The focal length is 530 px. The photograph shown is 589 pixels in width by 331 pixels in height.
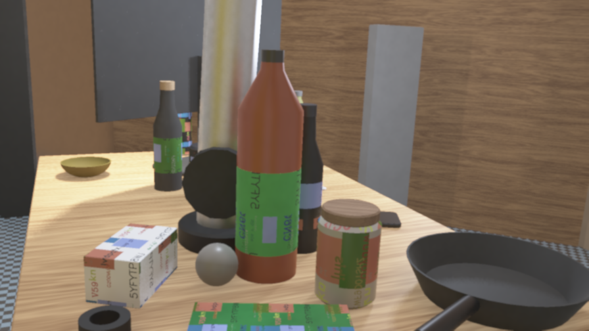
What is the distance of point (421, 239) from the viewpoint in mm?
786

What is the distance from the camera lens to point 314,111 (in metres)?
0.791

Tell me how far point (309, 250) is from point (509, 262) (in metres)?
0.302

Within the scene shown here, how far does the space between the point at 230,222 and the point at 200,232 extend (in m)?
0.048

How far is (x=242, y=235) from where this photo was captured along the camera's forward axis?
2.340 feet

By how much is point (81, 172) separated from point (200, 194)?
51.4 cm

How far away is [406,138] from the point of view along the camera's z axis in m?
2.595

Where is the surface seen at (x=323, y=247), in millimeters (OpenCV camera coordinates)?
(36, 102, 650)

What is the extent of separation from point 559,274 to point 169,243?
21.35 inches

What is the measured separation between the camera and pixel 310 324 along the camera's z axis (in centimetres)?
59.1

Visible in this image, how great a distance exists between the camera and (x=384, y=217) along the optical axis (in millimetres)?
993

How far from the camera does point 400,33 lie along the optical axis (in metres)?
2.447

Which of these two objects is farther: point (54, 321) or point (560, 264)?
point (560, 264)

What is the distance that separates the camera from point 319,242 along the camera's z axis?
0.658 m

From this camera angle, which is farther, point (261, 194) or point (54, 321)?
point (261, 194)

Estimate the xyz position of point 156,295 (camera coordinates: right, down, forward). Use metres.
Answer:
(-0.175, 0.166, 0.670)

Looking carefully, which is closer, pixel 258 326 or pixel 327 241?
pixel 258 326

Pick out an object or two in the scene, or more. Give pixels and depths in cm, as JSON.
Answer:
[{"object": "jar", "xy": [348, 253], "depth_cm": 63.3}, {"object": "bowl", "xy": [85, 163], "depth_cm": 126.4}, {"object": "bottle", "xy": [268, 175], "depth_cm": 68.1}]
